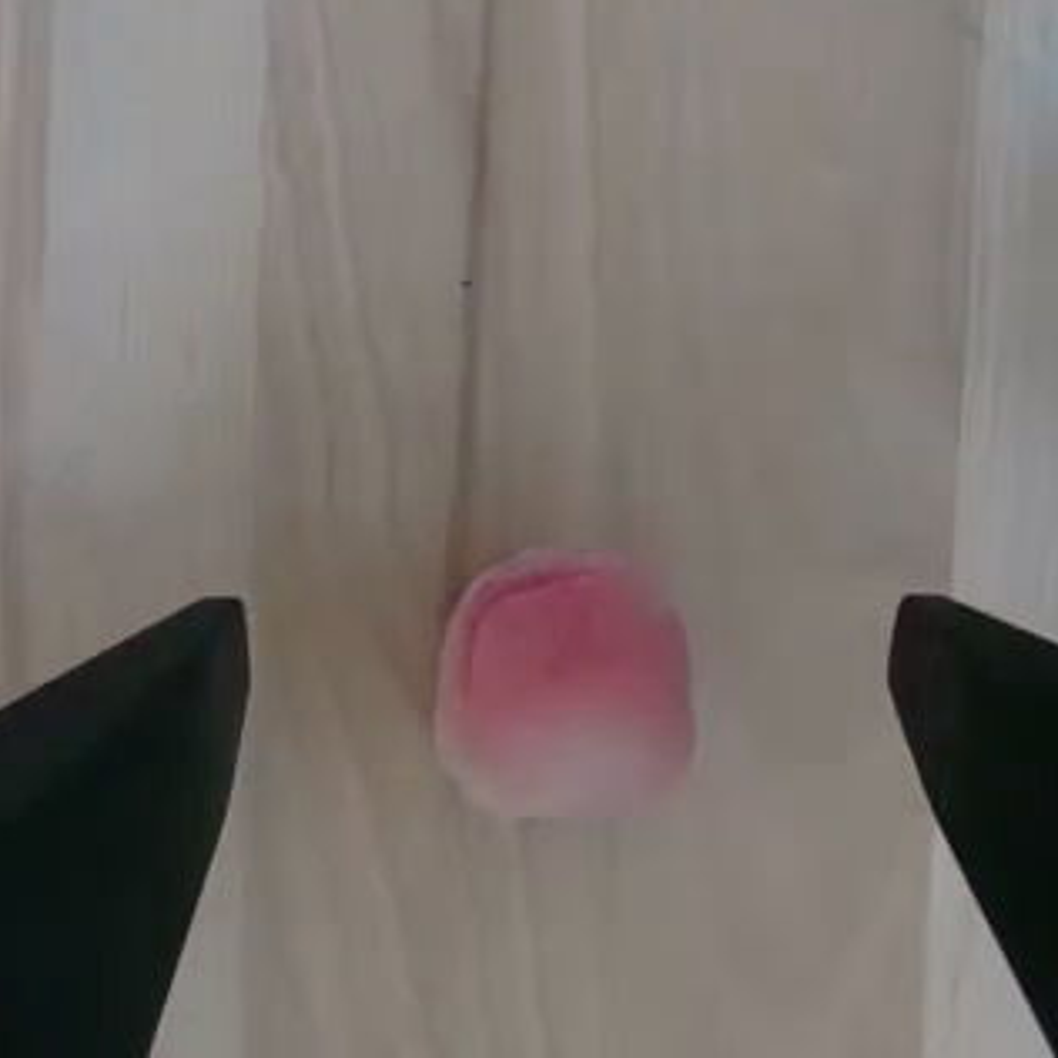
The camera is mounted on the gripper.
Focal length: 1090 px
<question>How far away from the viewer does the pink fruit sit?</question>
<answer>about 0.116 meters</answer>
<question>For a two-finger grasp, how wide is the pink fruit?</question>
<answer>about 0.027 meters</answer>
